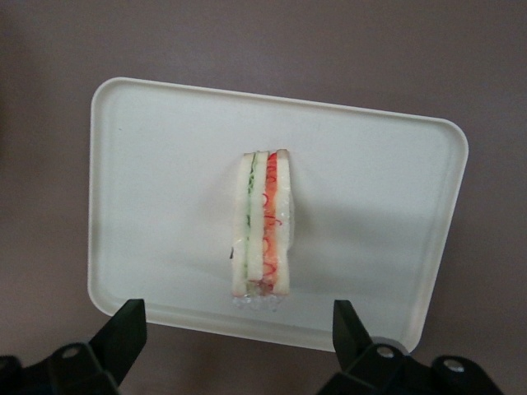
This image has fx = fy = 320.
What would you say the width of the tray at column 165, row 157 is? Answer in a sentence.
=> Side to side, the width of the tray at column 165, row 157 is about 27.1 centimeters.
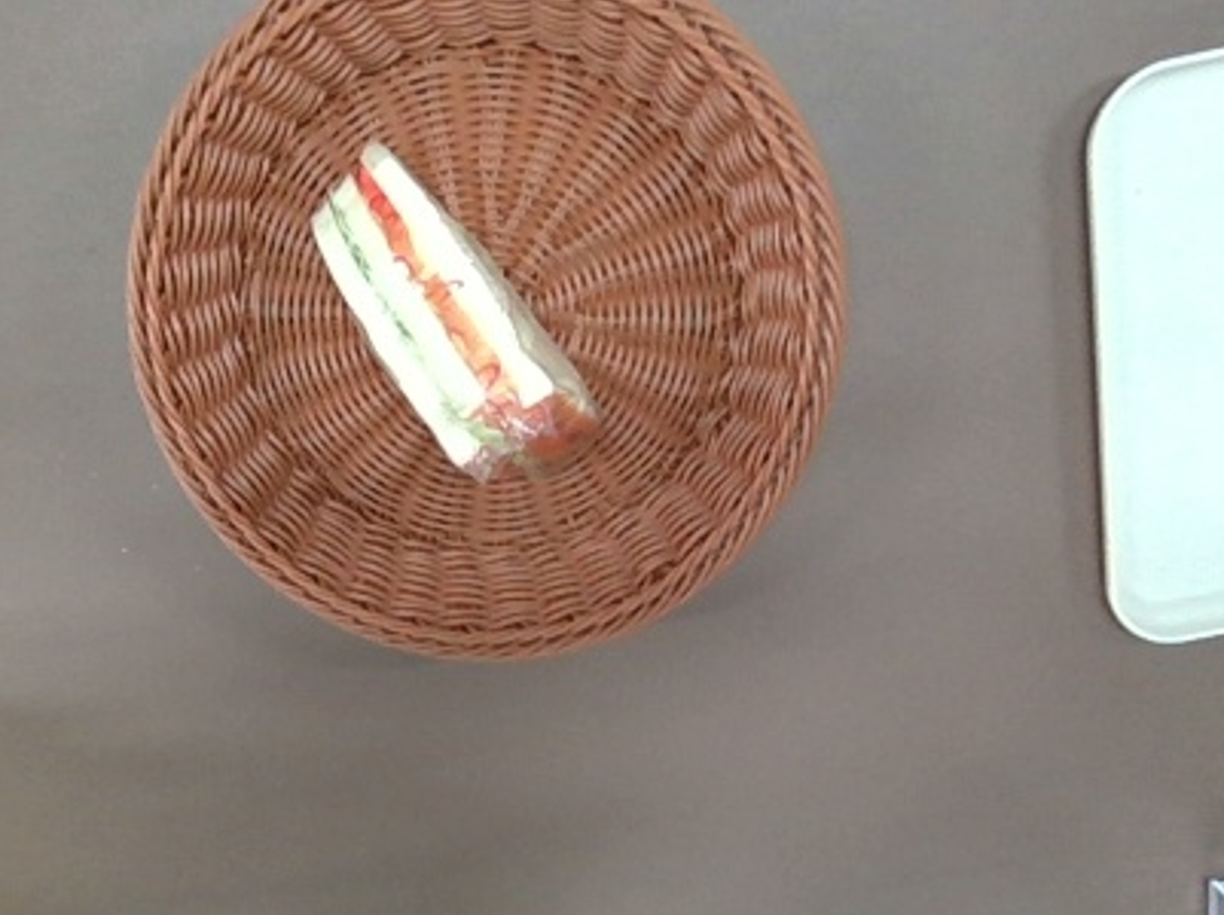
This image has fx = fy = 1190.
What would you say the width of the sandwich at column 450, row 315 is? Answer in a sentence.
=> Side to side, the width of the sandwich at column 450, row 315 is about 5.4 centimeters.
